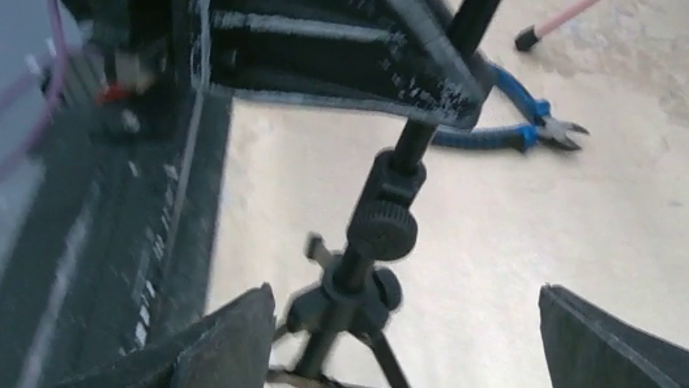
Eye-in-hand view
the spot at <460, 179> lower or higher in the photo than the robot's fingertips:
Higher
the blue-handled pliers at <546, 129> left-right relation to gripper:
Right
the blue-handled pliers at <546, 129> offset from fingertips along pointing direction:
0.300 metres
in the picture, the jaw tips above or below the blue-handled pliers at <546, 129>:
Below
